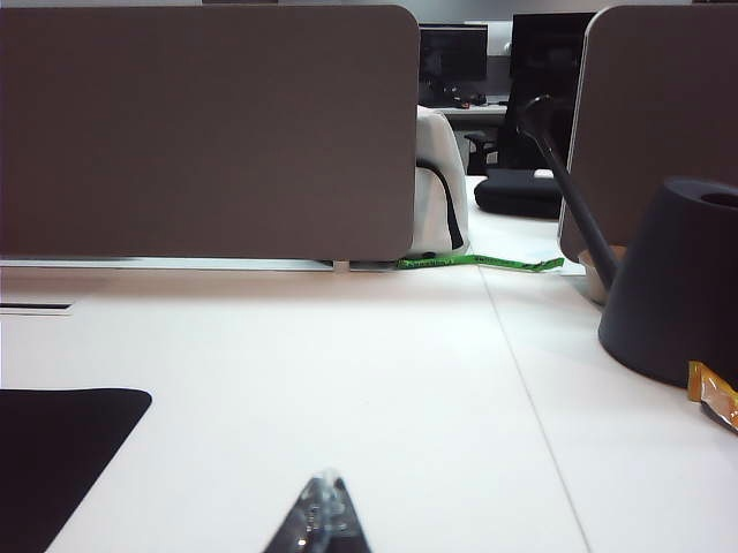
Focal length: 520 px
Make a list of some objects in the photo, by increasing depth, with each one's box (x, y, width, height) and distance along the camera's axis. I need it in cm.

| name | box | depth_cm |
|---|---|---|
| black mouse pad | [0, 389, 151, 164] | 40.6 |
| orange snack wrapper | [687, 361, 51, 71] | 45.8 |
| black watering can | [519, 97, 219, 292] | 48.1 |
| beige cup | [578, 245, 48, 60] | 66.1 |
| brown desk divider | [0, 6, 419, 254] | 68.1 |
| white backpack | [406, 106, 62, 152] | 77.8 |
| green lanyard | [396, 255, 168, 17] | 78.7 |
| black computer monitor | [510, 13, 85, 65] | 272.4 |
| black office chair | [466, 14, 127, 205] | 272.6 |
| black computer monitor | [420, 24, 67, 58] | 361.5 |

